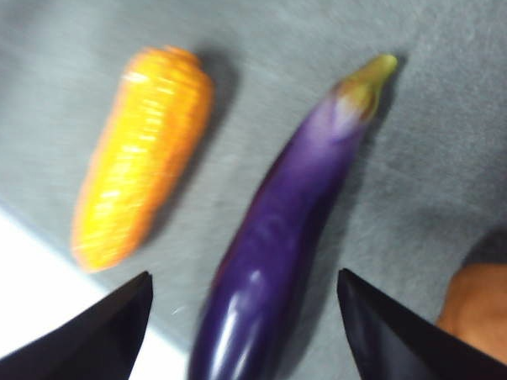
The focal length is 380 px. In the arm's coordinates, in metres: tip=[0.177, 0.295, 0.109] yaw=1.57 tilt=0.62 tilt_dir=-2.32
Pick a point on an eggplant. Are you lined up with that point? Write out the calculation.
Eggplant: at (280, 244)
Where the gripper would land if it went straight down: (301, 261)
Error right in the image ~ -0.008 m
Error up in the image ~ 0.008 m
Image right, in the arm's axes = (cos(yaw), sin(yaw)) = (cos(1.57), sin(1.57)) = (0.001, 1.000)
Image up, in the arm's axes = (-sin(yaw), cos(yaw)) = (-1.000, 0.001)
Move = error right * image right + error up * image up = -0.008 * (0.001, 1.000) + 0.008 * (-1.000, 0.001) = (-0.008, -0.008) m
Target = tip + move = (0.177, 0.295) + (-0.008, -0.008) = (0.169, 0.287) m
Length of the move = sqrt((-0.008)**2 + (-0.008)**2) = 0.011 m
Lined up (within 0.02 m)? 0.011 < 0.02, so yes
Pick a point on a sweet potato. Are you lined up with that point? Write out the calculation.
Sweet potato: at (477, 310)
Where the gripper would land if it went straight down: (301, 261)
Error right in the image ~ 0.067 m
Error up in the image ~ -0.010 m
Image right, in the arm's axes = (cos(yaw), sin(yaw)) = (cos(1.57), sin(1.57)) = (0.001, 1.000)
Image up, in the arm's axes = (-sin(yaw), cos(yaw)) = (-1.000, 0.001)
Move = error right * image right + error up * image up = 0.067 * (0.001, 1.000) + (-0.010) * (-1.000, 0.001) = (0.010, 0.067) m
Target = tip + move = (0.177, 0.295) + (0.010, 0.067) = (0.187, 0.362) m
Length of the move = sqrt(0.010**2 + 0.067**2) = 0.068 m
Lined up (within 0.02 m)? 0.068 >= 0.02, so no
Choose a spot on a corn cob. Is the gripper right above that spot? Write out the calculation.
Corn cob: at (141, 159)
Where the gripper would land if it went straight down: (301, 261)
Error right in the image ~ -0.087 m
Error up in the image ~ 0.049 m
Image right, in the arm's axes = (cos(yaw), sin(yaw)) = (cos(1.57), sin(1.57)) = (0.001, 1.000)
Image up, in the arm's axes = (-sin(yaw), cos(yaw)) = (-1.000, 0.001)
Move = error right * image right + error up * image up = -0.087 * (0.001, 1.000) + 0.049 * (-1.000, 0.001) = (-0.049, -0.087) m
Target = tip + move = (0.177, 0.295) + (-0.049, -0.087) = (0.128, 0.208) m
Length of the move = sqrt((-0.049)**2 + (-0.087)**2) = 0.100 m
Lined up (within 0.02 m)? 0.100 >= 0.02, so no
